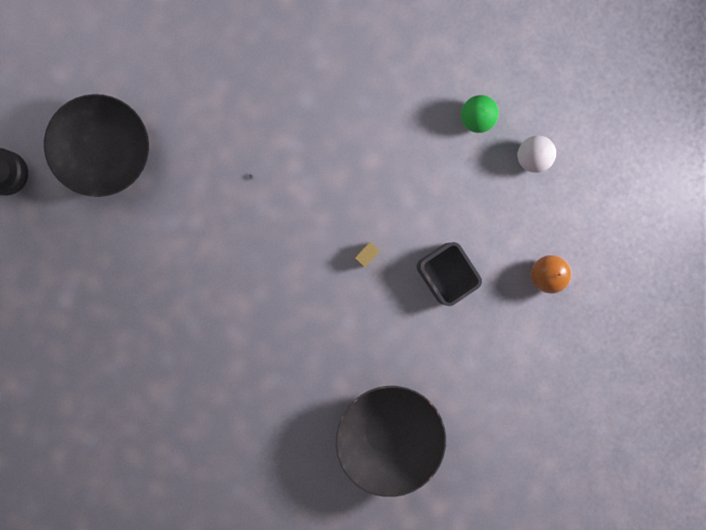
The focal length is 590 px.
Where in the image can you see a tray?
(449,274)

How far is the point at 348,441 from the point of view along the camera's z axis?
3.496ft

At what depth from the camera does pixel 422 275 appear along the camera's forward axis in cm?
107.2

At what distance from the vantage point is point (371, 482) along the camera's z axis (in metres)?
1.05

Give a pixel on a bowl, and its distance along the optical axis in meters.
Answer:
(96, 145), 1.045 meters

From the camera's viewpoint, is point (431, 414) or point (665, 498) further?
point (665, 498)

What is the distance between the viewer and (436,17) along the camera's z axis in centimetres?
109.1

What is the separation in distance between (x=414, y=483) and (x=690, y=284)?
64.8 centimetres

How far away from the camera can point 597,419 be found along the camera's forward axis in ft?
3.67

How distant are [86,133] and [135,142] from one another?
89 mm

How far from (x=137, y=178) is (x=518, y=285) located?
726 mm

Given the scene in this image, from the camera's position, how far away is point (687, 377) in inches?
44.56

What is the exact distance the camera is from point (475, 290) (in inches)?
41.63

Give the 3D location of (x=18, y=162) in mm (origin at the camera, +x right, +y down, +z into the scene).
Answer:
(-574, -176, 1009)

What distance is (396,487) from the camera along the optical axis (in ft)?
3.45

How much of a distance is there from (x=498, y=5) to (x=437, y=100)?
21.2cm

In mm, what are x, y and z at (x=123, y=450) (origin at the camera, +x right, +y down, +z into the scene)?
(-411, 334, 1058)

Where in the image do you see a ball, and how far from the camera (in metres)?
(479, 114), 1.033 metres
